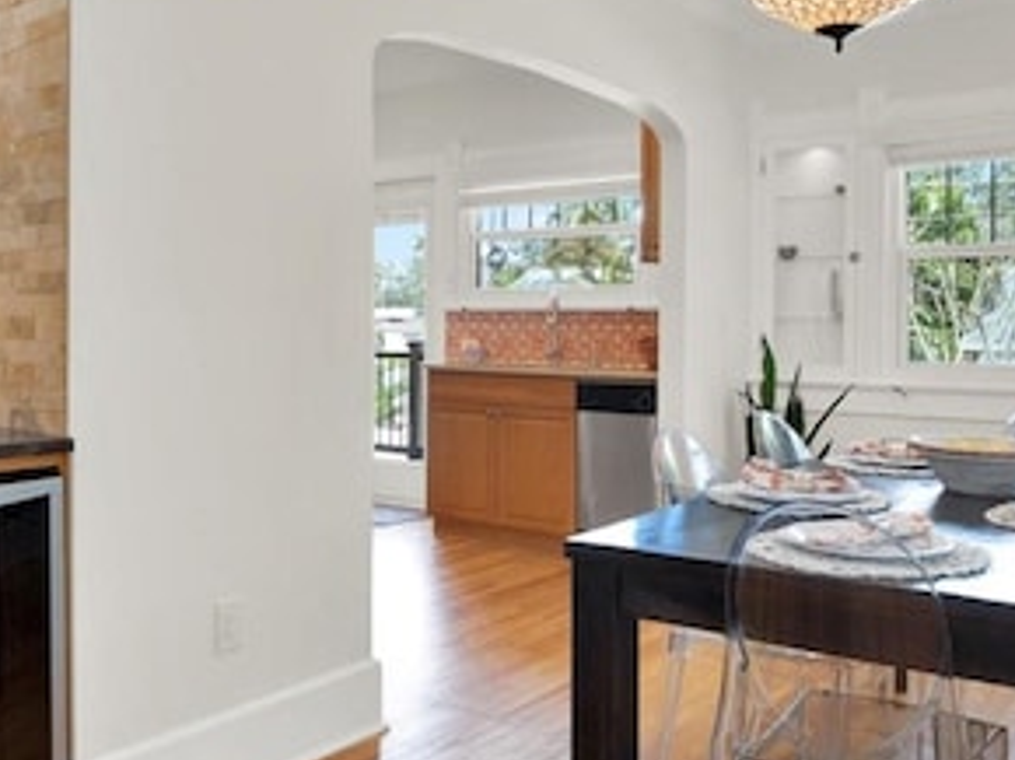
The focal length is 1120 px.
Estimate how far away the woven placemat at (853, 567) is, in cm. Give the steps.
Opposite edges: (748, 556), (988, 564)
True span ≈ 37.6 cm
Span in the image = sqrt((988 - 748)^2 + (564 - 556)^2) = 240 px
Depth = focal length * true span / span in the image = 1120 * 37.6 / 240 = 175.5 cm
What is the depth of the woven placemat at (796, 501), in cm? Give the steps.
Opposite edges: (704, 496), (887, 503)
True span ≈ 36.5 cm
Span in the image = sqrt((887 - 704)^2 + (503 - 496)^2) = 183 px
Depth = focal length * true span / span in the image = 1120 * 36.5 / 183 = 223.4 cm
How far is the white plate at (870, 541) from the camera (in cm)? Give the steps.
Opposite edges: (774, 538), (951, 538)
True span ≈ 28.7 cm
Span in the image = 951 - 774 = 177 px
Depth = focal length * true span / span in the image = 1120 * 28.7 / 177 = 181.6 cm
